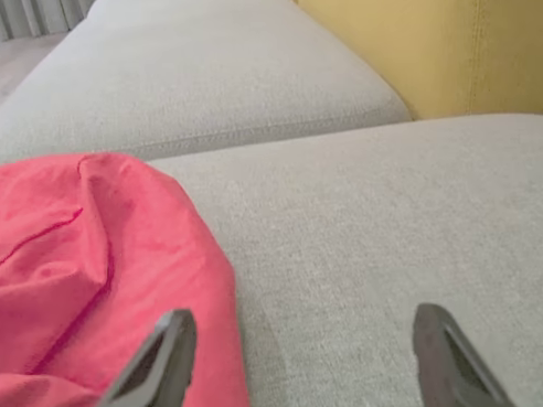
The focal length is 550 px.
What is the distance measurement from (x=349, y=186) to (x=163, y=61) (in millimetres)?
509

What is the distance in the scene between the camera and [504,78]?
60.0 centimetres

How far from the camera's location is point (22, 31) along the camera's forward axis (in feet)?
11.43

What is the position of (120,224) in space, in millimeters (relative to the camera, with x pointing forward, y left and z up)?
(267, 72, -11)

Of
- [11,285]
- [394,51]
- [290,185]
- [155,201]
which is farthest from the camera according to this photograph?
[394,51]

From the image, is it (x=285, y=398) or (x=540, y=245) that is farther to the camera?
(x=540, y=245)

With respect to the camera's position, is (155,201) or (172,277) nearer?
(172,277)

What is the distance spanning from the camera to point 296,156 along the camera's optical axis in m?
0.45

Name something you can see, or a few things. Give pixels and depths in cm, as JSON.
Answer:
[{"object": "garment", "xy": [9, 302], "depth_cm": 20.2}]

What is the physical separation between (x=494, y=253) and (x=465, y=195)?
69mm

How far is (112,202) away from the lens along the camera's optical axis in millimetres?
278

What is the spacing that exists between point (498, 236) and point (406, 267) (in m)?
0.07

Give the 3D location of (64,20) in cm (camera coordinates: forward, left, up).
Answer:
(348.1, 123.4, 108.2)

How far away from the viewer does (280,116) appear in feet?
2.13

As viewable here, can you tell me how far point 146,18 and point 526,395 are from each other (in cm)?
108.8

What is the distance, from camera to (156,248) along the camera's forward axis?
0.25m

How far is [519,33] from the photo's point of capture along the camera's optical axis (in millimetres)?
579

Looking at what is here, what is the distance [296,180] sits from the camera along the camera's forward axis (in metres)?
0.41
